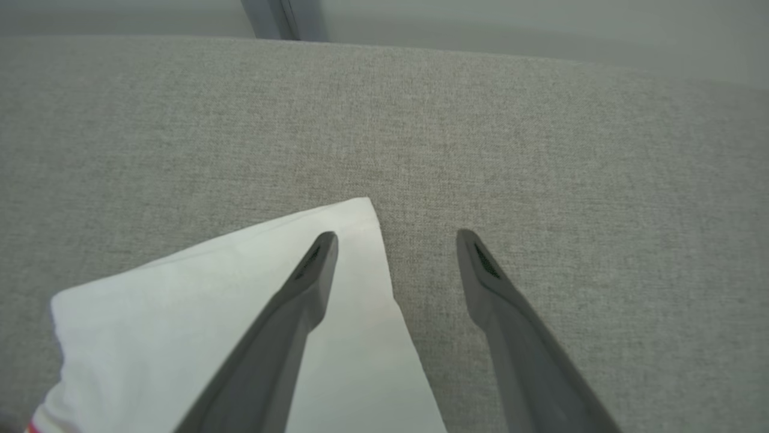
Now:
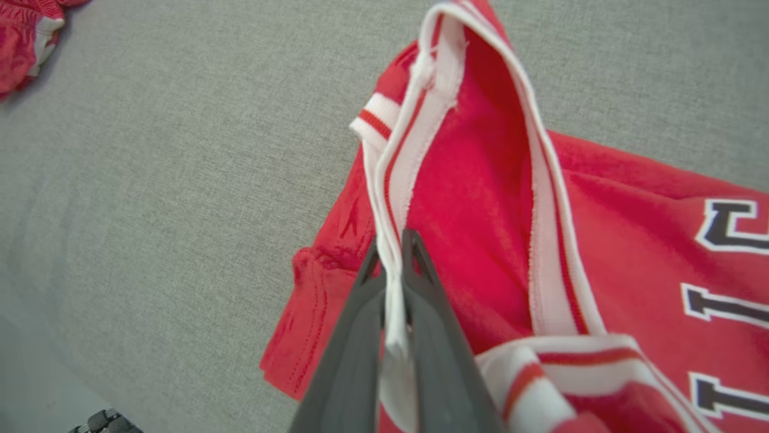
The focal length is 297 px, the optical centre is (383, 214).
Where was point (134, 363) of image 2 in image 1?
out of view
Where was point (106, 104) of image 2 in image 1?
out of view
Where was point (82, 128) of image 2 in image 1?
out of view
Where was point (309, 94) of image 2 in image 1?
out of view
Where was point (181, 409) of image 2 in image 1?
out of view
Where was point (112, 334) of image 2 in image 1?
out of view
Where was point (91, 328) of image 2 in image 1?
out of view
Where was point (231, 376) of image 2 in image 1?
out of view
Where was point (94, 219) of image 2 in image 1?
out of view
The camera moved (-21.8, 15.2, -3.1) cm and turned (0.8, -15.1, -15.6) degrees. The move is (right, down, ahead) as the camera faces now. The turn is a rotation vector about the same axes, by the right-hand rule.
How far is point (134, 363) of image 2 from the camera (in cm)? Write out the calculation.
In image 1: out of view, so can't triangulate
Estimated depth ≈ 18.3 cm
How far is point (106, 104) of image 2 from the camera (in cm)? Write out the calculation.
In image 1: out of view, so can't triangulate
Estimated depth ≈ 22.0 cm
